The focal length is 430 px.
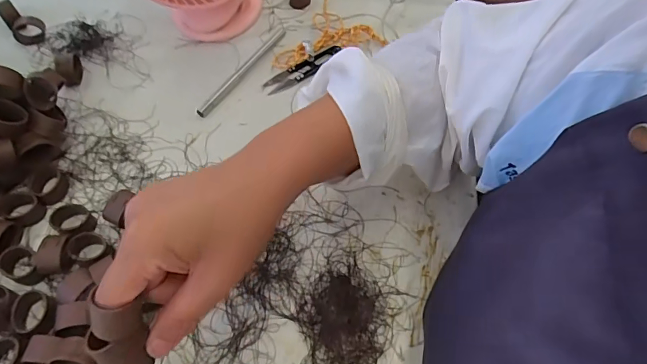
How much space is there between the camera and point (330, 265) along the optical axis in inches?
14.13

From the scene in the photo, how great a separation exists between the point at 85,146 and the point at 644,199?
0.43 m

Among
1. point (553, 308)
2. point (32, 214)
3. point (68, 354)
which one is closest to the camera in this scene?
point (553, 308)

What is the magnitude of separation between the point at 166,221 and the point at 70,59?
31.1 cm

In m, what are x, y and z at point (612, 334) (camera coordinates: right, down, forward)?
(0.114, 0.060, 0.167)

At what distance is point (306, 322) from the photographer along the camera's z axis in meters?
0.34

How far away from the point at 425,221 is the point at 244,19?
32.9 cm

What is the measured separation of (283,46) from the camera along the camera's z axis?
49.3 cm

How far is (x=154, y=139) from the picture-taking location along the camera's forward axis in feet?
1.38

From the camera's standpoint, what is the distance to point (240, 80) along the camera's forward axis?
1.523ft

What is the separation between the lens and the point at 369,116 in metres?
0.29

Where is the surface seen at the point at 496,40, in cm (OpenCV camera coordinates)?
(11.5, -9.4, 28.4)

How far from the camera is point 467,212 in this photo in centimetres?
39.5

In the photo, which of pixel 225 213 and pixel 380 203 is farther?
pixel 380 203

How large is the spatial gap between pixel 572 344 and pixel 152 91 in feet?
1.40

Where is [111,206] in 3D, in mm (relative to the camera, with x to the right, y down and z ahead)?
(-178, 21, 358)

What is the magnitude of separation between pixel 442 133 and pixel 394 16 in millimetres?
274

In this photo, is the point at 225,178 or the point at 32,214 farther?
the point at 32,214

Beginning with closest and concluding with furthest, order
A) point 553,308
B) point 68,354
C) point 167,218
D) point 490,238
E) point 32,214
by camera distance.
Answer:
point 553,308, point 167,218, point 490,238, point 68,354, point 32,214

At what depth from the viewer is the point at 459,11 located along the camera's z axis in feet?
1.07

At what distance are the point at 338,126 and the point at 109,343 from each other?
180 millimetres

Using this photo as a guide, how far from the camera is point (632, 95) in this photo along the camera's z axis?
0.20 m
